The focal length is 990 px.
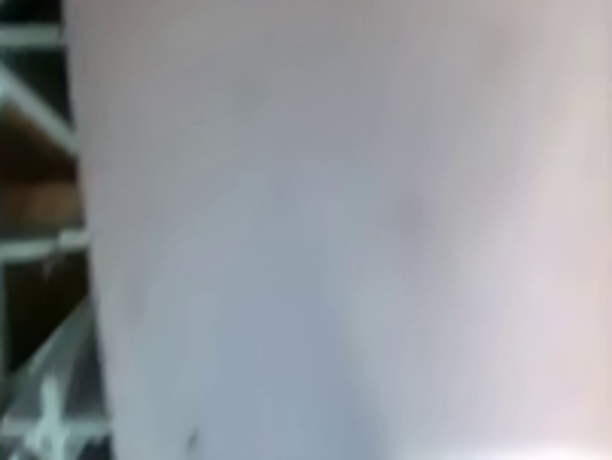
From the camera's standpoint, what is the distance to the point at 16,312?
202 mm

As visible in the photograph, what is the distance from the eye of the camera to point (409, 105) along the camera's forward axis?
94 mm

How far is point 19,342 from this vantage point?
0.20 meters

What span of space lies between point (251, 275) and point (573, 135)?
35 millimetres

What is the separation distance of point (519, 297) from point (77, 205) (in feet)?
0.43

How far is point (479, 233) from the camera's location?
3.64 inches

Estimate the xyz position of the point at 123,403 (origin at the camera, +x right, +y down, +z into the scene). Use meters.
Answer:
(-0.019, 0.019, 0.105)

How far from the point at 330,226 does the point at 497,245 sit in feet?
0.05

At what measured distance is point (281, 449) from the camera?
0.299 ft

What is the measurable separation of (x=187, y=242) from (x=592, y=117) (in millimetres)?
42

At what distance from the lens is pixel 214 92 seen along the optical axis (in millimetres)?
99

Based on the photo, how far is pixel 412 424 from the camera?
0.09 m

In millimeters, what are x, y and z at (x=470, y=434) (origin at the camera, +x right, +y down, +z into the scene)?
(15, 19, 89)

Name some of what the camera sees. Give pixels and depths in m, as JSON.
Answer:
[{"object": "pink cup", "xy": [345, 175], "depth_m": 0.094}]

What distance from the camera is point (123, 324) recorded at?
0.10 meters
